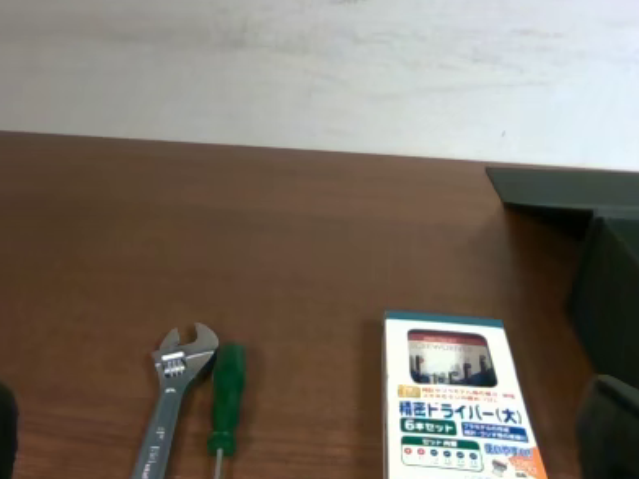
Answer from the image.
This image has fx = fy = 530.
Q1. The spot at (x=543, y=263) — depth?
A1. Its depth is about 17.1 in.

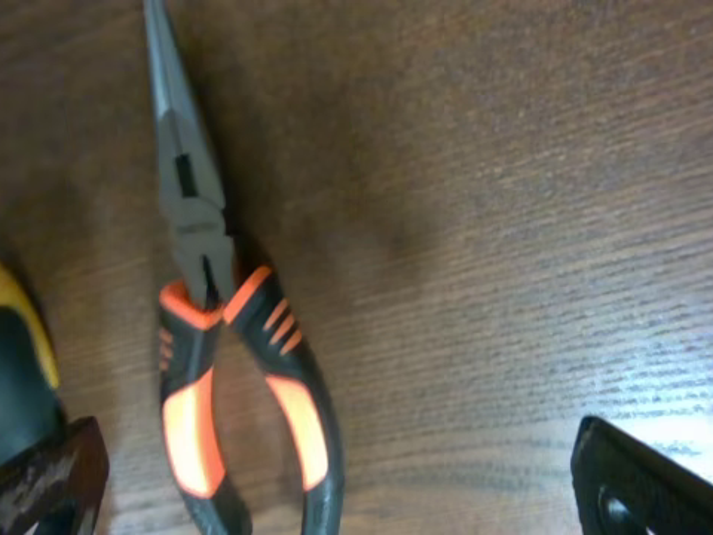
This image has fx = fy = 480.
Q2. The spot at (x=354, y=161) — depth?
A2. Its depth is about 5.4 in.

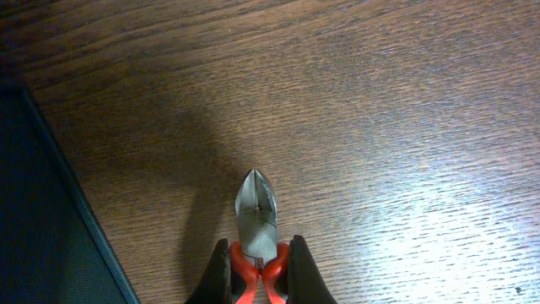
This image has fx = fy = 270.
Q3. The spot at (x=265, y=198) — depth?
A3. Its depth is about 3.4 in.

